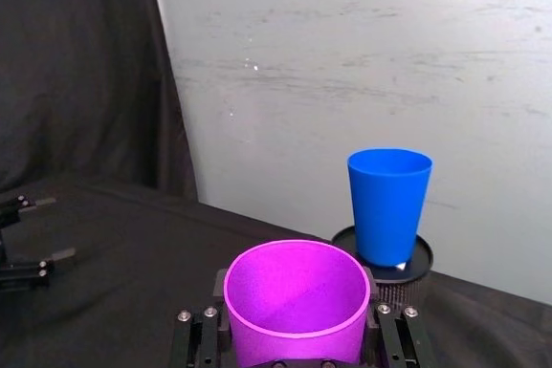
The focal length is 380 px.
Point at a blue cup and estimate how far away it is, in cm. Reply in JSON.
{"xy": [388, 177], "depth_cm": 26.4}
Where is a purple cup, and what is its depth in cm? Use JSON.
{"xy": [296, 293], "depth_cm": 16.3}
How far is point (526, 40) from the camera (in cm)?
52.7
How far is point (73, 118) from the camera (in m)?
0.793
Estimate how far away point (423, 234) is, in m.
0.720
